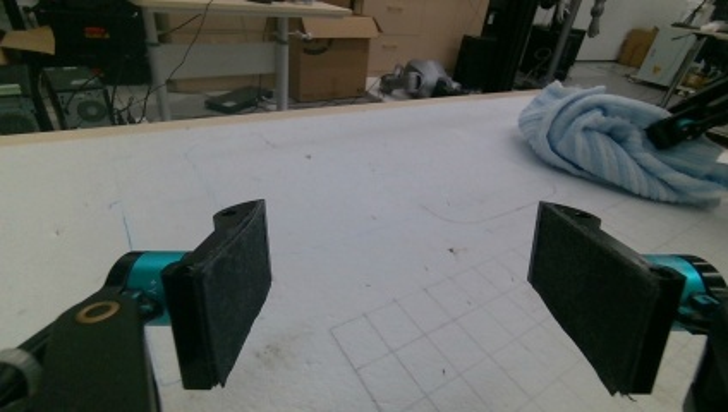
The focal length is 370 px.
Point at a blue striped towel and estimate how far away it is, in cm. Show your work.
Pixel: (582, 124)
Endpoints: (612, 182), (642, 102)
Size in the image = sqrt((642 - 612)^2 + (182 - 102)^2) = 85 px
Physical size: about 8.1 cm
Depth = focal length * physical size / size in the image = 370 * 8.1 / 85 = 35.3 cm
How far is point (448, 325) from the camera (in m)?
0.19
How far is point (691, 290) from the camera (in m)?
0.07
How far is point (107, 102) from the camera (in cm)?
131.3
